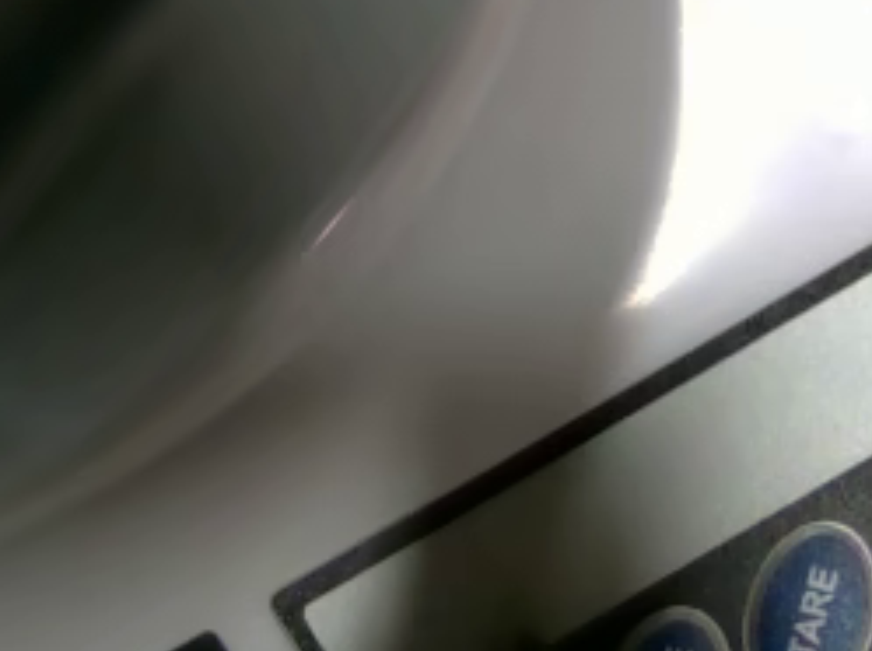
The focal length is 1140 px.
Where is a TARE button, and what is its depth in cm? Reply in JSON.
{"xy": [817, 589], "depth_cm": 9.7}
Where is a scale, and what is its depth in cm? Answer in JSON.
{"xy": [817, 498], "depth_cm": 9.7}
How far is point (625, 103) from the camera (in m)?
0.098
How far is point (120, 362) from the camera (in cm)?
9.8
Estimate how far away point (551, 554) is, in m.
0.097
